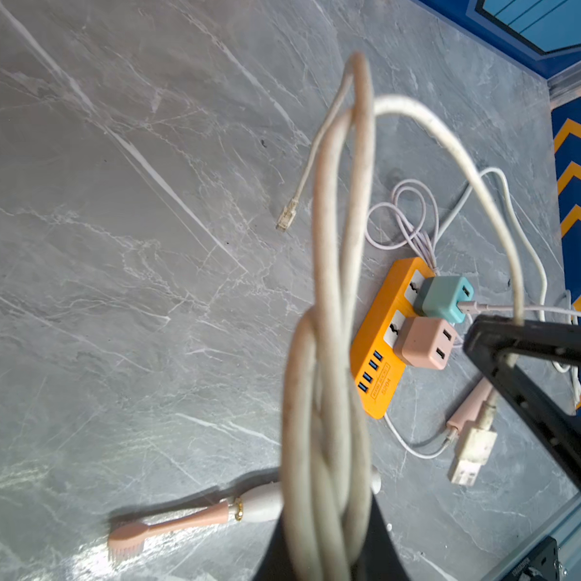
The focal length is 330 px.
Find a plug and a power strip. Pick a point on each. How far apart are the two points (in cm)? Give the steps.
Plug: at (427, 335), depth ≈ 29.6 cm
Power strip: at (378, 368), depth ≈ 31.0 cm
Gap in the image plane ≈ 5.2 cm
Depth gap = 31.0 − 29.6 = 1.4 cm
Distance = √(gap in the image plane² + depth gap²) = √(5.2² + 1.4²) = 5.4 cm
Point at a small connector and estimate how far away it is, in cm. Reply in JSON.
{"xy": [475, 442], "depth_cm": 15.4}
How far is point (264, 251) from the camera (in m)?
0.286
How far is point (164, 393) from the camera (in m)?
0.237
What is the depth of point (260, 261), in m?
0.284
